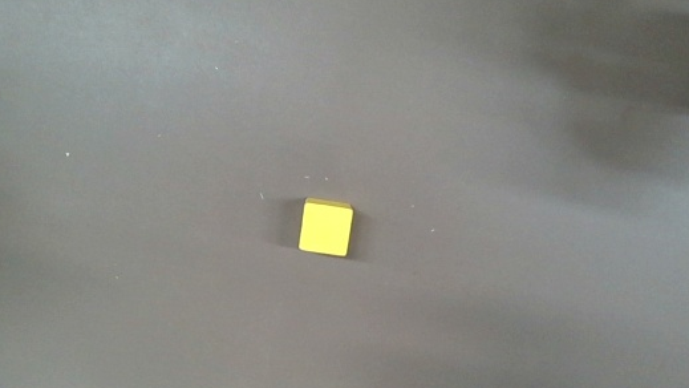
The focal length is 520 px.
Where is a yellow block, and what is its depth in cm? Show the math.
Location: (325, 226)
Endpoints: (322, 252), (330, 201)
Size in the image = sqrt((330 - 322)^2 + (252 - 201)^2) = 52 px
Physical size: about 5.3 cm
Depth = focal length * physical size / size in the image = 520 * 5.3 / 52 = 53.0 cm
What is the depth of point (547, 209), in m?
0.562
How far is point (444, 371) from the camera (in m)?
0.600
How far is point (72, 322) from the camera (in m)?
0.600
